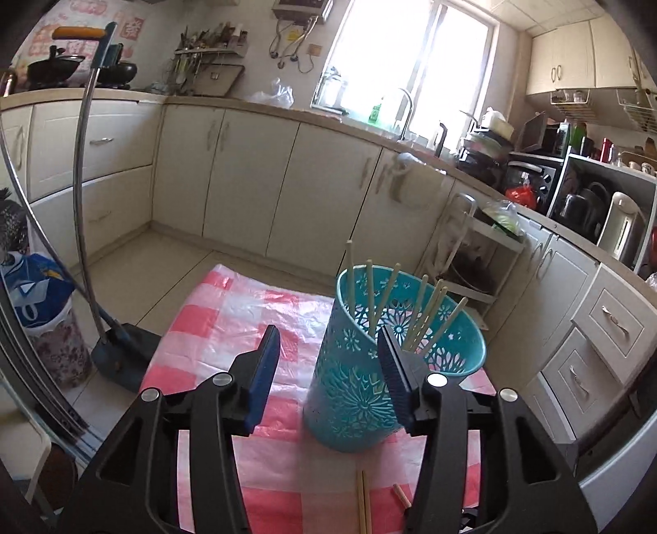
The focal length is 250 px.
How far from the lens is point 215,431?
52 mm

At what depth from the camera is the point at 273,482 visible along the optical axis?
0.160 m

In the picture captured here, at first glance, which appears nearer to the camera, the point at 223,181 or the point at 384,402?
the point at 384,402

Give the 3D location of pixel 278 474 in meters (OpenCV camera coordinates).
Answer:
(-0.044, 0.187, 0.169)

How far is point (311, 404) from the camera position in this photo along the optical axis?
0.711 ft

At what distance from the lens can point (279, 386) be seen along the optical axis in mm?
263

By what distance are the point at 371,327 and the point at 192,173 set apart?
4.033 feet

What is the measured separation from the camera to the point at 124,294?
31.12 inches

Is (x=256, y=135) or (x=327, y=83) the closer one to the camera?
(x=256, y=135)

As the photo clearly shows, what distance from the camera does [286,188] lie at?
43.41 inches

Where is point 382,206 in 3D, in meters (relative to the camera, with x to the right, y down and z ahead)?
(0.250, -0.273, 1.108)

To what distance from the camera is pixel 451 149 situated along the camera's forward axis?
1.483 meters

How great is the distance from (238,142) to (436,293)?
111.4cm

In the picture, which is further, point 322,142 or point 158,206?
point 158,206

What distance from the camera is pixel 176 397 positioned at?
68 mm

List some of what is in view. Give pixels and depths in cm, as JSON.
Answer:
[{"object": "checked tablecloth", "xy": [230, 312], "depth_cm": 33.3}, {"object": "teal basket", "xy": [370, 394], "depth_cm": 15.6}]

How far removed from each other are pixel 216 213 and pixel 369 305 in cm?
115.9

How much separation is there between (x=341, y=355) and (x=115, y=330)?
26.43 inches
